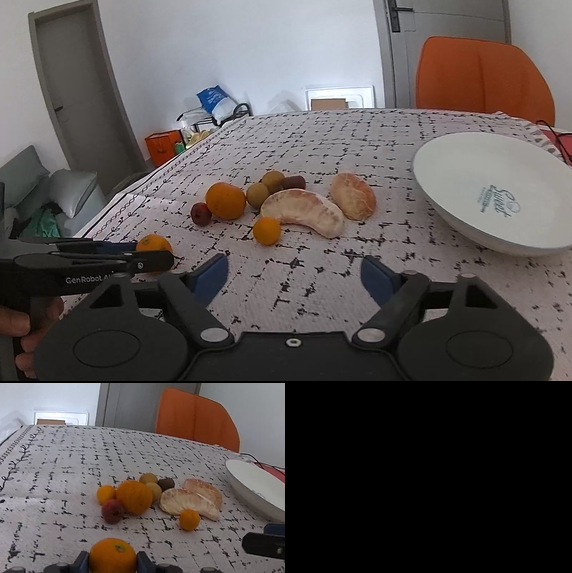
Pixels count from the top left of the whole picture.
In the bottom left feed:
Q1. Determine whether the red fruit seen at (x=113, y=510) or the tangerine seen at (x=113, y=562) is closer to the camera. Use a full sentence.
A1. Comparing the red fruit seen at (x=113, y=510) and the tangerine seen at (x=113, y=562), the smaller distance from the camera belongs to the tangerine.

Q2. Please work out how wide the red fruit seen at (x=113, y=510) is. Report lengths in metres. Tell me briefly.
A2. The red fruit seen at (x=113, y=510) is roughly 0.024 meters across.

